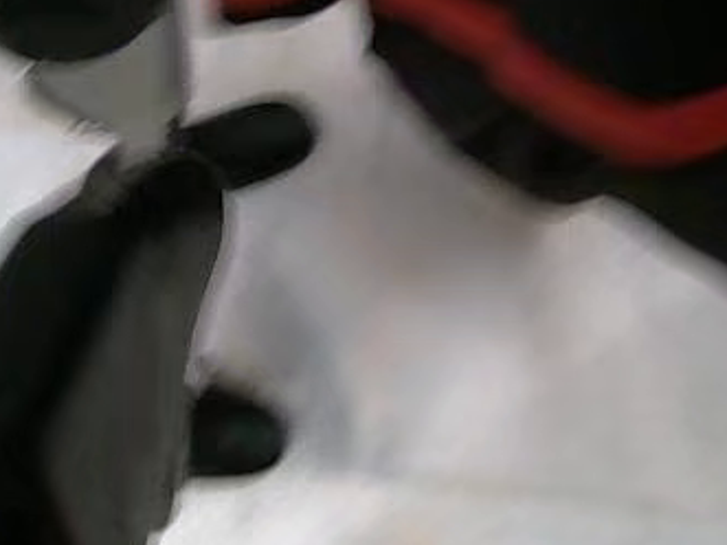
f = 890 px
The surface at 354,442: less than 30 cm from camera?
no
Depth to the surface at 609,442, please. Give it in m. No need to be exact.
0.67 m
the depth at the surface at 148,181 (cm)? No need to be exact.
9 cm
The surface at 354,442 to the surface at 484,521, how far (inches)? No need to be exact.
4 in
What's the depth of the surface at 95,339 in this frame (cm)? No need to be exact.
7 cm
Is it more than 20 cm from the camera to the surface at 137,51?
yes
